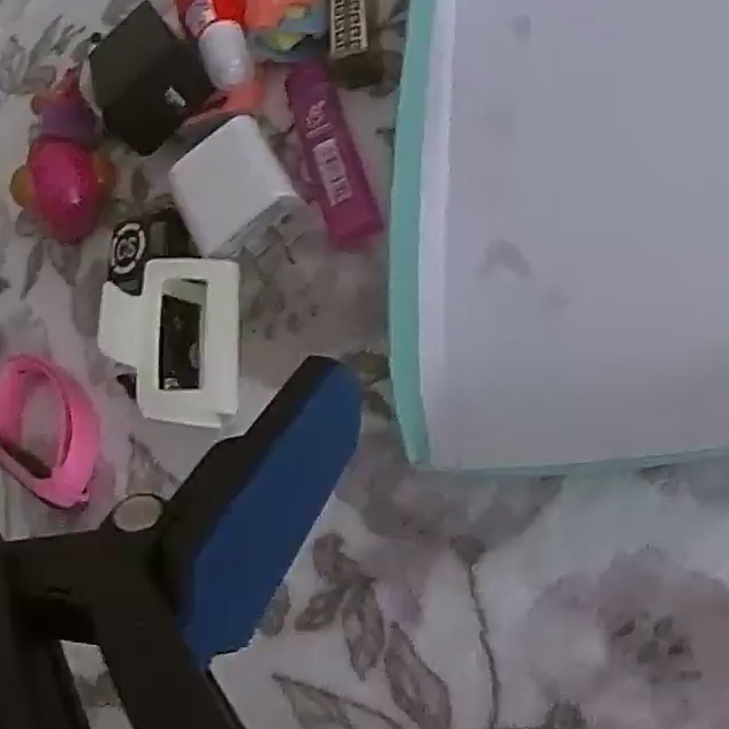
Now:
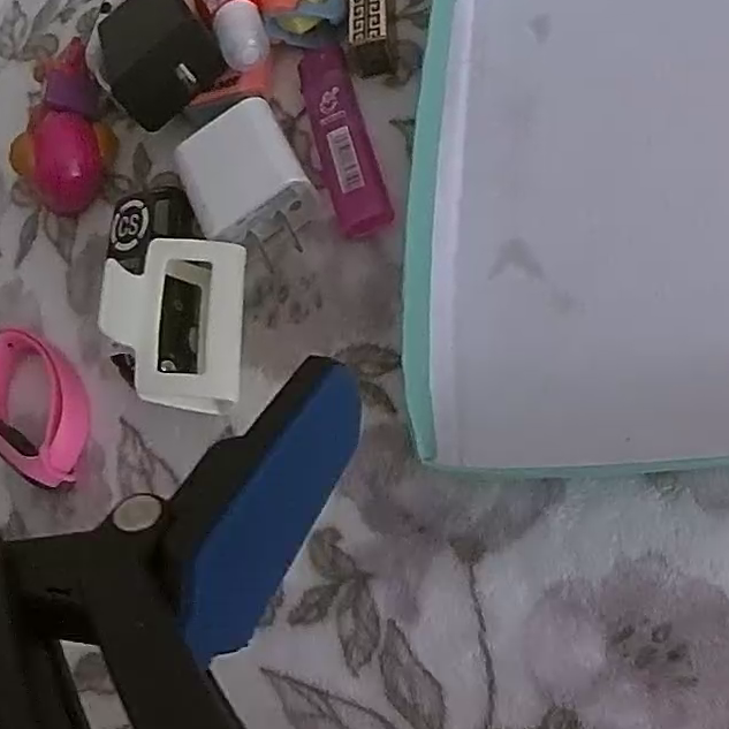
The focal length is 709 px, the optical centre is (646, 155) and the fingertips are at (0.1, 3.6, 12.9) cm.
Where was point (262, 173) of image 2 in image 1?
[251, 189]
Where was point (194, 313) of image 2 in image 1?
[194, 330]
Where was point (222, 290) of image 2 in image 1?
[218, 306]
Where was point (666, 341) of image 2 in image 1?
[655, 335]
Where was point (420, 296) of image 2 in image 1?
[408, 300]
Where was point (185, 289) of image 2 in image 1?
[184, 307]
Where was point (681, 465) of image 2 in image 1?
[676, 458]
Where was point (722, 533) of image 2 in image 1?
[720, 525]
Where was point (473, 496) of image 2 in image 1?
[471, 497]
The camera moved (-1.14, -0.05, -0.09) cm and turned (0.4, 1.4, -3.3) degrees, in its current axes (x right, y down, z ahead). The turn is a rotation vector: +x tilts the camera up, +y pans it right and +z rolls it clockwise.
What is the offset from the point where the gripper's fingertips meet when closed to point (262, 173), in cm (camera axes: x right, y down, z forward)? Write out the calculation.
In image 1: (251, 189)
Lens distortion: too large to triangulate
Estimated depth ≈ 20.9 cm
Right of the camera ≈ -12.7 cm
Down from the camera ≈ 0.6 cm
From the fingertips = (right, down, depth) - fingertips = (-12.7, 0.6, 20.9) - (0.1, 3.6, 12.9) = (-12.8, -3.0, 8.0) cm
Between the fingers? no
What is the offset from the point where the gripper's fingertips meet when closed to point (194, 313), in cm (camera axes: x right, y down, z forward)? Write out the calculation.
In image 1: (194, 330)
Lens distortion: too large to triangulate
Estimated depth ≈ 18.3 cm
Right of the camera ≈ -14.0 cm
Down from the camera ≈ 4.9 cm
From the fingertips = (right, down, depth) - fingertips = (-14.0, 4.9, 18.3) - (0.1, 3.6, 12.9) = (-14.1, 1.3, 5.4) cm
Between the fingers? no
